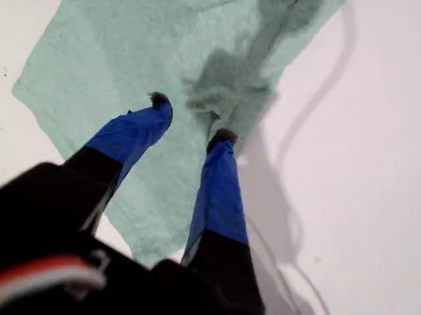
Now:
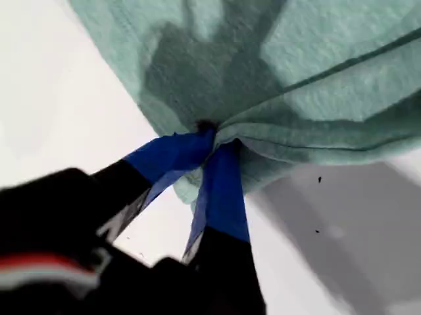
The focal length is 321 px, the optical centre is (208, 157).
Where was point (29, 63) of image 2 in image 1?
[39, 158]
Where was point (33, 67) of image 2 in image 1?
[41, 159]
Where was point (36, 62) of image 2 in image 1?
[42, 157]
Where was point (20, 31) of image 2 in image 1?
[37, 145]
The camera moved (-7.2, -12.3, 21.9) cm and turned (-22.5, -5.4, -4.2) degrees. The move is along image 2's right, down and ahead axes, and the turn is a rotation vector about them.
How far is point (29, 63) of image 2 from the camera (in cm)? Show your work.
In image 1: (39, 158)
Lens distortion: small
With the camera's turn undone = (39, 158) rotated by (22.5, 5.4, 4.2) degrees = (69, 16)
Disparity in y = 16 - 63 = -47 px
Pixels from centre = 16 - 157 = -141 px
Depth = (focal length * move down - pixels from centre * move ahead) / disparity = (321 * (-12.3) - (-141) * 21.9) / (-47) = (-3948.3 - (-3087.9)) / (-47) = -860.4 / (-47) = 18.3 cm
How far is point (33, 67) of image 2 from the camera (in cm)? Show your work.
In image 1: (41, 159)
Lens distortion: small
With the camera's turn undone = (41, 159) rotated by (22.5, 5.4, 4.2) degrees = (71, 17)
Disparity in y = 17 - 67 = -50 px
Pixels from centre = 17 - 157 = -140 px
Depth = (focal length * move down - pixels from centre * move ahead) / disparity = (321 * (-12.3) - (-140) * 21.9) / (-50) = (-3948.3 - (-3066)) / (-50) = -882.3 / (-50) = 17.6 cm
